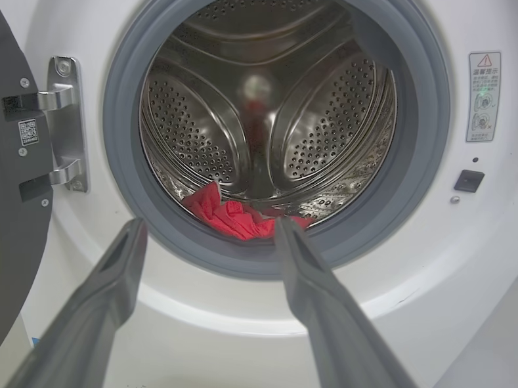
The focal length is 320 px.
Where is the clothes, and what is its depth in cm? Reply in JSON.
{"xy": [229, 216], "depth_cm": 43.4}
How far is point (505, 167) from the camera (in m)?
0.306
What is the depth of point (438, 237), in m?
0.358
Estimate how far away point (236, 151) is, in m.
0.728
